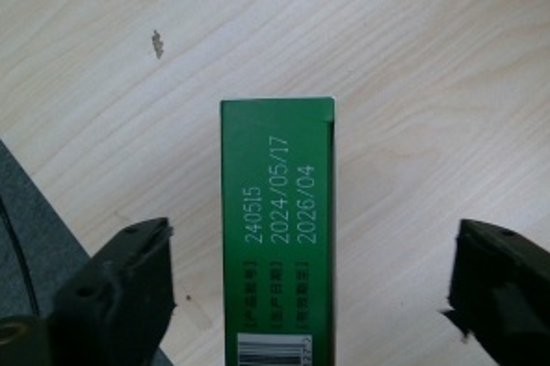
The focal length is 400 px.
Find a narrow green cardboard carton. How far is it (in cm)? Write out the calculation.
Pixel: (277, 130)
Opposite edges: (225, 272), (333, 272)
Span in the image = 333 - 225 = 108 px
True span ~ 2.7 cm
Distance from the camera = focal length * true span / span in the image = 400 * 2.7 / 108 = 10.0 cm
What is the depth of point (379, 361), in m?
0.248
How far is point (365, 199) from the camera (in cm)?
23.9
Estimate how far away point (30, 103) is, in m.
0.242
